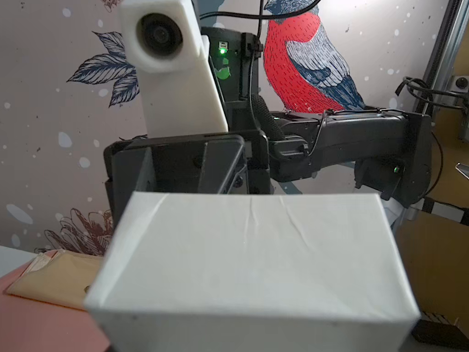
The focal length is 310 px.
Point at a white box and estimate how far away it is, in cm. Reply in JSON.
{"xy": [251, 304], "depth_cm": 6.6}
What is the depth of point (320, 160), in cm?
32.1
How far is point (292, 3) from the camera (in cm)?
66.7
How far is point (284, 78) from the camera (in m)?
0.694
